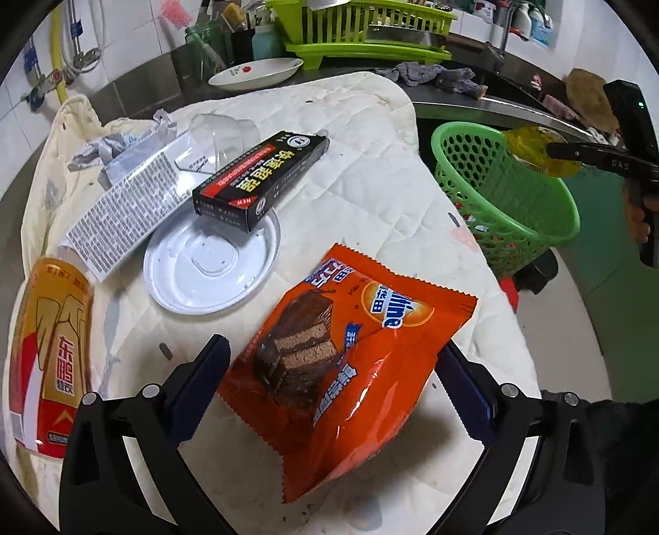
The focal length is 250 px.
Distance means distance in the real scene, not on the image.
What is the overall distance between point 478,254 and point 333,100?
0.868ft

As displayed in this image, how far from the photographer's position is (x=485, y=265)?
0.515 feet

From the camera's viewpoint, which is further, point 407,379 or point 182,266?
point 182,266

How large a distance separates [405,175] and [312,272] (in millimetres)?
121

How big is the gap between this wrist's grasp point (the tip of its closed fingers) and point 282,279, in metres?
0.04

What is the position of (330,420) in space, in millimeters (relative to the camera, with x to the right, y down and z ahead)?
(0, 54, 77)

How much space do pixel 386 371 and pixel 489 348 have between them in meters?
0.09

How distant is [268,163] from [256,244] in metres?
0.05

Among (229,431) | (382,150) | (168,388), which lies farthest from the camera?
(382,150)

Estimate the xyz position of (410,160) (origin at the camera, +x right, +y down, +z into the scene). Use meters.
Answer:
(0.074, -0.099, 0.215)

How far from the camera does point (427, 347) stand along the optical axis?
0.299 ft

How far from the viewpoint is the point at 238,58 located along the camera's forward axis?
47.1 cm

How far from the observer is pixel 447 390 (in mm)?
89

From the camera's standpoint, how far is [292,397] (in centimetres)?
9.7

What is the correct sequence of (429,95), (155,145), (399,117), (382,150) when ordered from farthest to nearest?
(429,95) > (399,117) > (382,150) > (155,145)

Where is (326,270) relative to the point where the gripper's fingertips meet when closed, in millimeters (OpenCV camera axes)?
(-2, -32, 5)

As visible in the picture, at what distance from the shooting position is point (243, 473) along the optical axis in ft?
0.30

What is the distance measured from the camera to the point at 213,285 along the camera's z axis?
14.7cm

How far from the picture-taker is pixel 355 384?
0.08 m

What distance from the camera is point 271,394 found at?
0.10 metres

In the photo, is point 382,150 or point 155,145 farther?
point 382,150

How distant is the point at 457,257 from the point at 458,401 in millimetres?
105

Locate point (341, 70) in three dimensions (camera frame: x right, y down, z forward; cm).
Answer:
(2.0, -40.5, 41.0)

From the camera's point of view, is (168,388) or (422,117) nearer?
(168,388)

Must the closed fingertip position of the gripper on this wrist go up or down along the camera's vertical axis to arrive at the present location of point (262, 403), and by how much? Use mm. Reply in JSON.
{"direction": "down", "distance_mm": 28}

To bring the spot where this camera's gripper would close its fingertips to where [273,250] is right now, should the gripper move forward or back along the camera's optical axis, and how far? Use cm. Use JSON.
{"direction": "forward", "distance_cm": 2.4}

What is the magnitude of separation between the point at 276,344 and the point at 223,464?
0.247ft
